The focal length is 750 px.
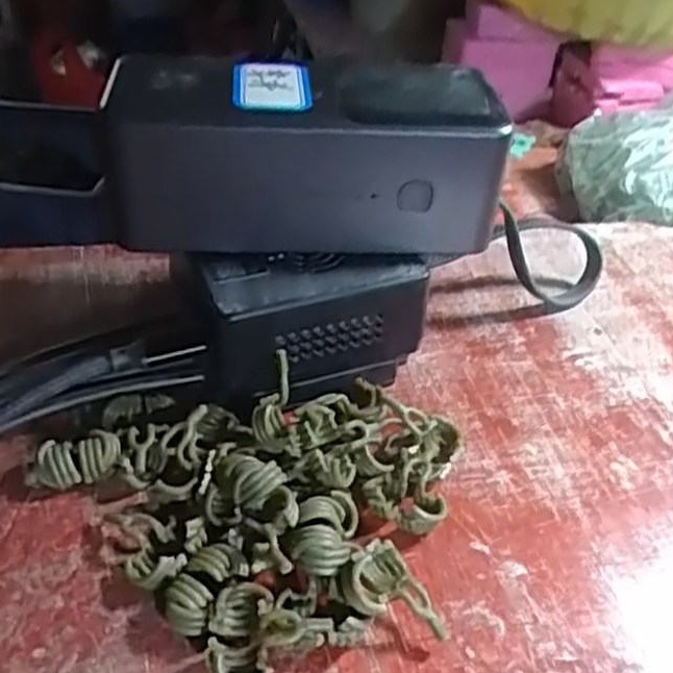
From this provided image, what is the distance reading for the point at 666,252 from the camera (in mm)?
364

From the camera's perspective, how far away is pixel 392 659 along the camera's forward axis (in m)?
0.20

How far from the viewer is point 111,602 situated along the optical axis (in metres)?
0.21

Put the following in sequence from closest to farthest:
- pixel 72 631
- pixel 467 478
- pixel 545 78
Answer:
pixel 72 631
pixel 467 478
pixel 545 78

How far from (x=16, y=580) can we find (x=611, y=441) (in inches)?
7.83

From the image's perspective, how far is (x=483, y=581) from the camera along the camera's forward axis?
0.22 meters

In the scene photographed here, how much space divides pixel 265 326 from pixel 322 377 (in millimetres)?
32

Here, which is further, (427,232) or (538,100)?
(538,100)

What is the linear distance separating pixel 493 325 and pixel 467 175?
8.9 cm

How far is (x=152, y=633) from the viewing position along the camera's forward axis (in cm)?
20.4

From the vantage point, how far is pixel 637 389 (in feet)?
0.95

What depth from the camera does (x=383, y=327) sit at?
0.26 meters

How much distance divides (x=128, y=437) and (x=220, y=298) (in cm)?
5.5

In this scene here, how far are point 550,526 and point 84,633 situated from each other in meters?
0.14

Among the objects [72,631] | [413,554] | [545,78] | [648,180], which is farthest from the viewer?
[545,78]

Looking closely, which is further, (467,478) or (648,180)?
(648,180)

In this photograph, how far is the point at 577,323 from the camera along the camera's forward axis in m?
0.32

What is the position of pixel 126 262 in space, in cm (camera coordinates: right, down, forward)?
(-9.3, -3.3, 33.2)

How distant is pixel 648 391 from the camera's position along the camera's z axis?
29.0 centimetres

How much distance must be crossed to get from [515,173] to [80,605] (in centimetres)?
36.6

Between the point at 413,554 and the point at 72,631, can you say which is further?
the point at 413,554

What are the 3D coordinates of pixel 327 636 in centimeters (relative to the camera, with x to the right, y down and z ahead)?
(-0.2, 7.8, 19.6)

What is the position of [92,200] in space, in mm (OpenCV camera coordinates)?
(-296, -165, 910)
